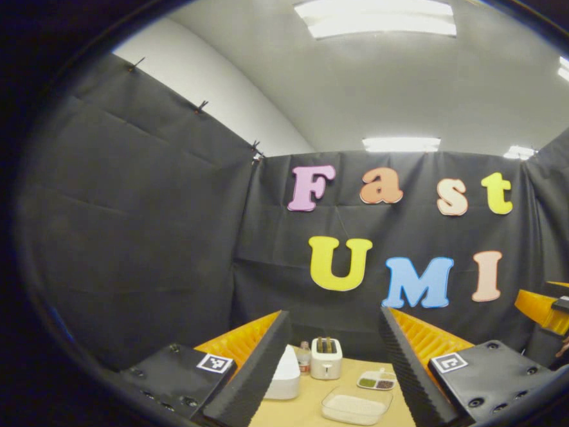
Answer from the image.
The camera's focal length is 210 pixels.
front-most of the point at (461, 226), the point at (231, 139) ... point at (461, 226)
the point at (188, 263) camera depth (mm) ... 1052
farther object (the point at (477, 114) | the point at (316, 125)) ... point at (316, 125)
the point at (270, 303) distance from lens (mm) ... 1173
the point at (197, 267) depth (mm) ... 1098
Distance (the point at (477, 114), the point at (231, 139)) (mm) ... 3009
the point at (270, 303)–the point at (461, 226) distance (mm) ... 1233
